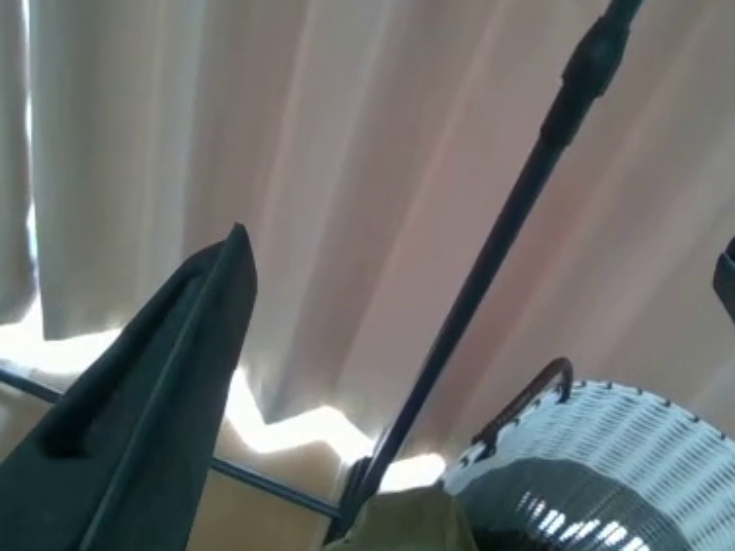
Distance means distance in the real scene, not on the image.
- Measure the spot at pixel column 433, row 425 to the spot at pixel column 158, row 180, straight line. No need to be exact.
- 55cm
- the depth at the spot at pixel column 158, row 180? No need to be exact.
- 87cm
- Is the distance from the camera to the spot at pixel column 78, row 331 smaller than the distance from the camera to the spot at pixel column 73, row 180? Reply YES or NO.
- NO
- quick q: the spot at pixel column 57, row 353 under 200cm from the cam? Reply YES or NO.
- YES
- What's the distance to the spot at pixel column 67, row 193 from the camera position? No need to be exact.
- 92cm
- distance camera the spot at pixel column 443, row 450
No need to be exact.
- 105cm
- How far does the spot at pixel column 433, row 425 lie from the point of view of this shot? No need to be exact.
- 102cm
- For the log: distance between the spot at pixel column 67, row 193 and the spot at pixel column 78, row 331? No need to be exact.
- 27cm
